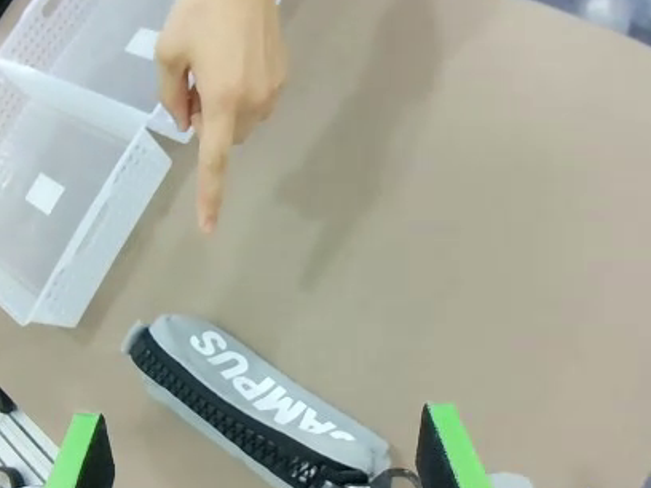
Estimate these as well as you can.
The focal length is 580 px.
Report the point-to-point distance between the surface at [128, 299] and the pouch seen at [257, 415].
[A] 20.1 cm [B] 11.6 cm [C] 6.7 cm [D] 34.7 cm
-> A
farther from camera: the surface at [109, 126] than the surface at [166, 64]?
[A] No [B] Yes
-> B
At what distance from the camera does the pouch seen at [257, 415] appear?
[A] 17.8 cm [B] 8.1 cm [C] 85.7 cm [D] 39.1 cm
-> D
Checking: how far is the surface at [273, 150] from my camera right now?
[A] 36.2 cm [B] 24.9 cm [C] 17.1 cm [D] 52.7 cm
-> D
Give me the range from the camera to the surface at [642, 122].
[A] 84.8 cm [B] 44.0 cm
-> B
What's the range from the camera to the surface at [128, 299]?
[A] 82.5 cm [B] 32.8 cm [C] 52.0 cm
-> C
Which one is closer up, the surface at [104, 375] or the surface at [91, 15]?
[A] the surface at [104, 375] [B] the surface at [91, 15]
-> A
